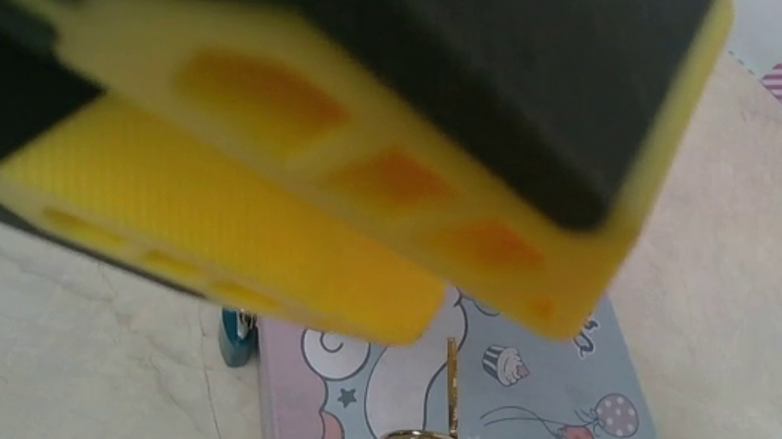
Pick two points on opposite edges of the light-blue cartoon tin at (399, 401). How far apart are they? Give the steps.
True size ~ 13.0 cm
Opposite edges: (264, 415), (637, 377)
Size in pixels = sqrt((637 - 264)**2 + (415 - 377)**2) = 375 px
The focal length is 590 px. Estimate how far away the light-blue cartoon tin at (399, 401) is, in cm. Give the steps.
Distance from the camera = focal length * true size / size in pixels = 590 * 13.0 / 375 = 20.5 cm
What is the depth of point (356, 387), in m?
0.18
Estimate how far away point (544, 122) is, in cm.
3.6
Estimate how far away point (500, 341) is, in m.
0.20
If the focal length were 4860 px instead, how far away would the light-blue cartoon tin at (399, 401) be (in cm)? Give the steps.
Distance from the camera = focal length * true size / size in pixels = 4860 * 13.0 / 375 = 168.5 cm
